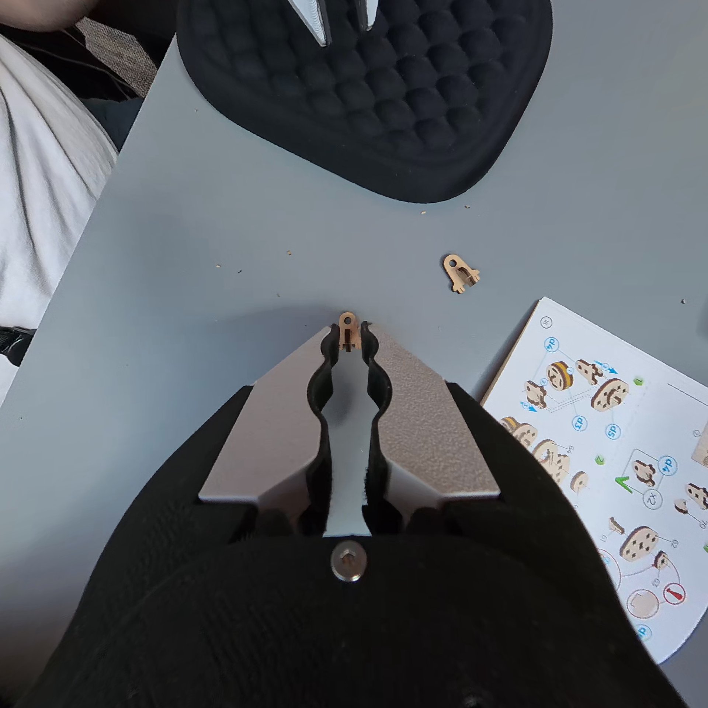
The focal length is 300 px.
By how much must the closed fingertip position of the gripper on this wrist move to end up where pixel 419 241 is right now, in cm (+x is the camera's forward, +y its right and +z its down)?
(1.0, 3.8, -4.9)

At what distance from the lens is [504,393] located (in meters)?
0.16

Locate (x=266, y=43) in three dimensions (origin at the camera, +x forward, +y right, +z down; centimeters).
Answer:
(14.7, -4.3, -15.3)

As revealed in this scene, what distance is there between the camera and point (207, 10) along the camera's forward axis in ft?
0.48

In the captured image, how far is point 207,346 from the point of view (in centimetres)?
17.1

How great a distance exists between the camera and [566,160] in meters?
0.16

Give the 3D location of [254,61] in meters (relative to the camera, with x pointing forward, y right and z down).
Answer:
(0.147, -0.049, -0.145)

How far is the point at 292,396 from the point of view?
0.09 meters

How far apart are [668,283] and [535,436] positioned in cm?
10.7

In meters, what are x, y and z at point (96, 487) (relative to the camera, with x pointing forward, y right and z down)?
(0.175, -0.152, 0.079)

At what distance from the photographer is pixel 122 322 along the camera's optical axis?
0.567 ft

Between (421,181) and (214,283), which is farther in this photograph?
(214,283)

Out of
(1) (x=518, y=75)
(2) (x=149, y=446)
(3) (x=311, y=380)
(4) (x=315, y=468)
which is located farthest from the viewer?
(2) (x=149, y=446)

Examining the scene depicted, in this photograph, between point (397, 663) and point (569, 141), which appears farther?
point (569, 141)

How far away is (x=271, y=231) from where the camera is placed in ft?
0.55

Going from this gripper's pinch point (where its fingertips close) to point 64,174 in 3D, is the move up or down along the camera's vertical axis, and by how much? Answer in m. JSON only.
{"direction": "up", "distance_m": 0.121}

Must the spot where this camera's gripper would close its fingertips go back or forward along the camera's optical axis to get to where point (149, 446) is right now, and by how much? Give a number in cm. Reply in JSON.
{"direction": "forward", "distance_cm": 2.0}

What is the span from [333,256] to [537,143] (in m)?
0.12

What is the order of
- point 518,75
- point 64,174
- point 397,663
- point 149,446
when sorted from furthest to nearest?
1. point 64,174
2. point 149,446
3. point 518,75
4. point 397,663

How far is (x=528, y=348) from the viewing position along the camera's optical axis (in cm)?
15.8

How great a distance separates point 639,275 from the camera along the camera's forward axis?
6.20 inches

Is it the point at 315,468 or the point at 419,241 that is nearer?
the point at 315,468

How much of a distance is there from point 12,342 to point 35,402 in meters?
0.08

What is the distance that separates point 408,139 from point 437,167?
19 mm

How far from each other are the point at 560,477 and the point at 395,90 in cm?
21.0

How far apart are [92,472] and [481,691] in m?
0.22

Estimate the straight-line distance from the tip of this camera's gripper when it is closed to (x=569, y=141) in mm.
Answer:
153
